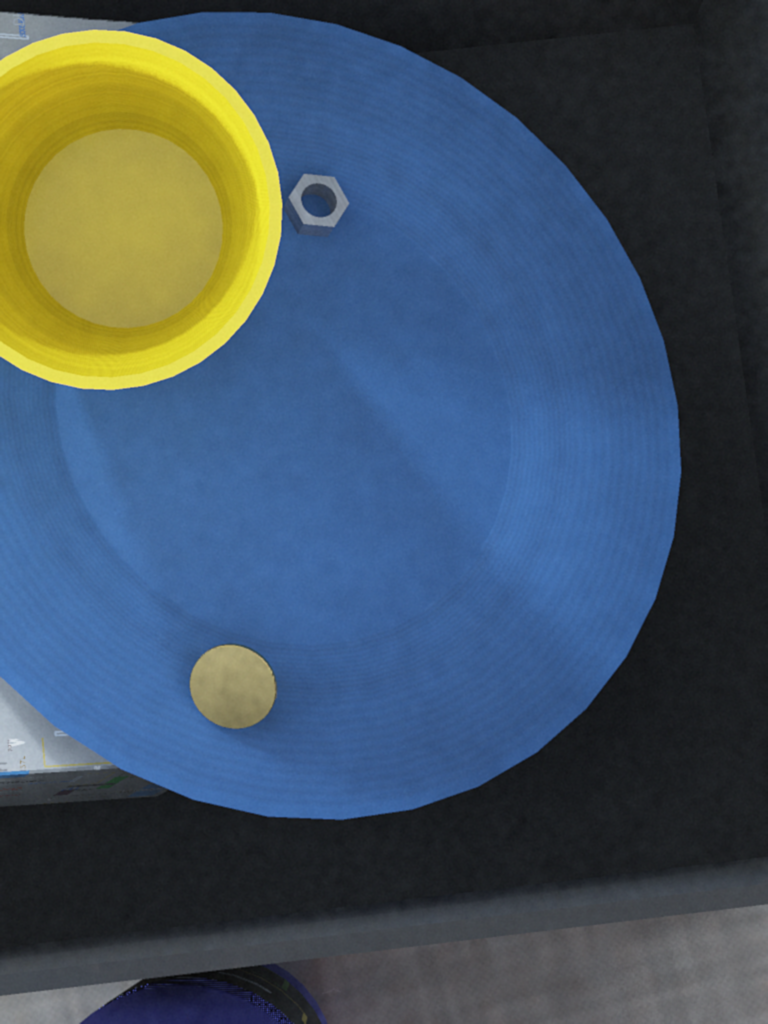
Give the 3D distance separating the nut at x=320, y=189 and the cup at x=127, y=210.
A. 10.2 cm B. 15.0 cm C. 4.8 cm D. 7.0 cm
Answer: D
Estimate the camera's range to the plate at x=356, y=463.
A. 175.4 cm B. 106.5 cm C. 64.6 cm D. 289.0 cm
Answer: C
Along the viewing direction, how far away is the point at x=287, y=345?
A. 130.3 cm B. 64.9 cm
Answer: B
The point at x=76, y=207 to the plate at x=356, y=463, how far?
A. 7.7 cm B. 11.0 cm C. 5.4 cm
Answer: B
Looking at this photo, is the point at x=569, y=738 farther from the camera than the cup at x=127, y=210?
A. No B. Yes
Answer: B
